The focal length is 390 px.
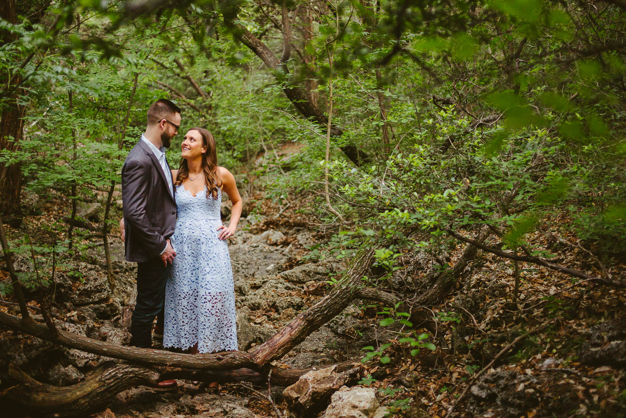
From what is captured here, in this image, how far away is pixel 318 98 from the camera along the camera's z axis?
9234mm

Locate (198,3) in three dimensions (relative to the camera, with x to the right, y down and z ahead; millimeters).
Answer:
(-523, -941, 1781)

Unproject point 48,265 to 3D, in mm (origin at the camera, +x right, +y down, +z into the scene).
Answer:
(-3081, 664, 4543)

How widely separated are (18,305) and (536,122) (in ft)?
13.2

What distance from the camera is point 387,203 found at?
9.57 ft

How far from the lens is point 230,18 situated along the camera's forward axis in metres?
2.13

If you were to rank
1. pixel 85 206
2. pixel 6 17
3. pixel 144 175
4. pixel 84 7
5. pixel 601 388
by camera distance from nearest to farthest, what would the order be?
pixel 84 7 < pixel 601 388 < pixel 144 175 < pixel 6 17 < pixel 85 206

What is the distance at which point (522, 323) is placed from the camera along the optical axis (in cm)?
318

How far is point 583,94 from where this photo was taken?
76.1 inches

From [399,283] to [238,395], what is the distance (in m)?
2.33

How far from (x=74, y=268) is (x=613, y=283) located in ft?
18.4

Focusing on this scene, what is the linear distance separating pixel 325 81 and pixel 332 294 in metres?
2.30

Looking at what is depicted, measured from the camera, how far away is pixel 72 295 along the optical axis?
4781mm

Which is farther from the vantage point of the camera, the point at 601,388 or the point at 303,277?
the point at 303,277

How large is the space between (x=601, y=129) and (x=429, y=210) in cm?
113

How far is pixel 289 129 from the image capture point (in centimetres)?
689

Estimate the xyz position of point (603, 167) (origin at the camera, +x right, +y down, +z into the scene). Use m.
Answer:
(2.31, -0.33, 3.09)

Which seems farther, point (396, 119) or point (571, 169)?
point (396, 119)

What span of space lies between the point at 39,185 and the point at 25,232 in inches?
43.7

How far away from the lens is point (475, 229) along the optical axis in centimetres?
385

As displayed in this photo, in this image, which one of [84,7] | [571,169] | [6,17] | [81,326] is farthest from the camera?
[6,17]

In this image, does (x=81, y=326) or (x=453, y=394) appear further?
(x=81, y=326)

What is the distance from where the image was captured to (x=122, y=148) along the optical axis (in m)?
5.17
